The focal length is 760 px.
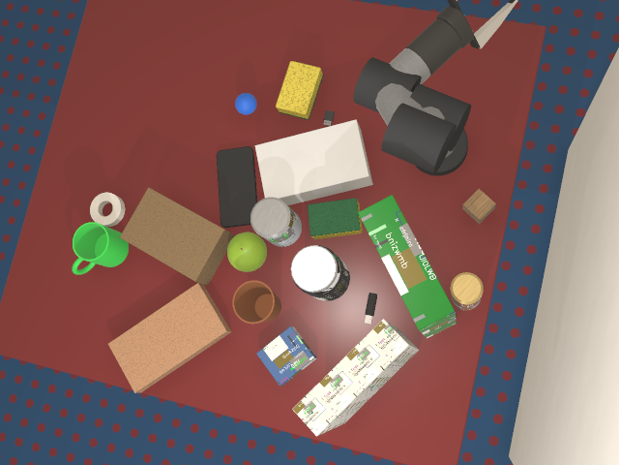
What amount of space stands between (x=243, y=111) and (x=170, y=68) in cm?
20.4

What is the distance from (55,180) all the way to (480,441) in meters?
1.292

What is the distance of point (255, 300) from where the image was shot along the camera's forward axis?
4.707ft

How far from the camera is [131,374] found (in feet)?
4.691

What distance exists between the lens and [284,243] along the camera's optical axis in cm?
141.8

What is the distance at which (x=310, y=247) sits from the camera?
4.232 ft

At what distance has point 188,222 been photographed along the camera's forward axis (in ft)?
4.652

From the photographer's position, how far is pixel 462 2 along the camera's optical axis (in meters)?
2.287

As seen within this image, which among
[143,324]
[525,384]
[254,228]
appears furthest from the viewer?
[525,384]

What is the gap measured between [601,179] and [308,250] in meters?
0.530

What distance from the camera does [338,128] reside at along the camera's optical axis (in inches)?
55.12

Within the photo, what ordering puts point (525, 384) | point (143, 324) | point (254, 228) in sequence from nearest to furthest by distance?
point (254, 228), point (143, 324), point (525, 384)

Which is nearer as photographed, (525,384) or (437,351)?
(437,351)

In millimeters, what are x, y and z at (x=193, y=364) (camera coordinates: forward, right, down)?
(1443, -220, 252)

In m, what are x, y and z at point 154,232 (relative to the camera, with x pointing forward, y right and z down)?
(1.427, -0.292, 0.001)

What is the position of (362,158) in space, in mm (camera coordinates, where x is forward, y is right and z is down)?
(1381, 96, -135)

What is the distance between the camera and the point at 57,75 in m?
2.512

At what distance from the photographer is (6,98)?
2534 mm

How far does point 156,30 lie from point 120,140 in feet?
0.806

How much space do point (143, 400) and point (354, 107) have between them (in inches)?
48.37

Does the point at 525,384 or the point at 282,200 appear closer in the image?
the point at 282,200

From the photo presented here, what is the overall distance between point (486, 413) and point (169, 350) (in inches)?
40.23
